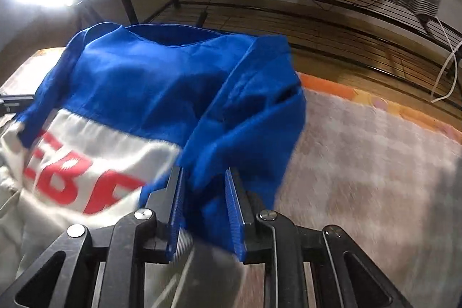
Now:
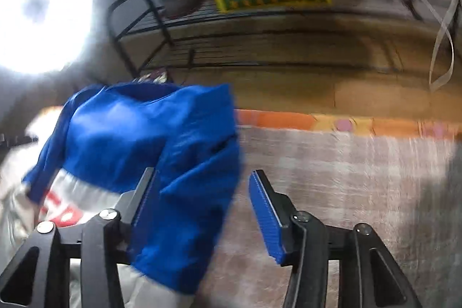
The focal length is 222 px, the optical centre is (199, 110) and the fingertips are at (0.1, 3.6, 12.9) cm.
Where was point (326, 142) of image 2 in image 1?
[367, 114]
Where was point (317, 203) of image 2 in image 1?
[361, 166]
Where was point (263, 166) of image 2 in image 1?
[312, 125]
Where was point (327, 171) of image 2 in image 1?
[368, 140]
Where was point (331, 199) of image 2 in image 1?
[372, 165]
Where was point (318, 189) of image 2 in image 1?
[361, 154]
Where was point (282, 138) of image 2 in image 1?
[327, 102]
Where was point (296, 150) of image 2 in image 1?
[341, 115]
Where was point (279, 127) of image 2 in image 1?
[323, 91]
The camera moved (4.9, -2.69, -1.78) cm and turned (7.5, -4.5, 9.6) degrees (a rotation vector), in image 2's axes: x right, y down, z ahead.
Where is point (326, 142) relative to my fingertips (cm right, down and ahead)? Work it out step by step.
Match in image 1: (367, 114)
Lens distortion: too large to triangulate
Depth ~ 14.9 cm
Right of the camera ~ 9.7 cm
Down from the camera ~ 2.5 cm
Offset = (right, down, depth) - fingertips = (9.7, 2.5, 14.9) - (0.1, 3.6, 12.9) = (9.6, -1.1, 2.0) cm
Between the fingers? no
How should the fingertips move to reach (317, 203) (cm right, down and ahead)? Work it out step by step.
Match in image 1: (361, 166)
Lens distortion: too large to triangulate
Depth ~ 12.1 cm
Right of the camera ~ 7.7 cm
Down from the camera ~ 6.1 cm
Offset = (right, down, depth) - fingertips = (7.7, 6.1, 12.1) - (0.1, 3.6, 12.9) = (7.6, 2.5, -0.8) cm
Between the fingers? no
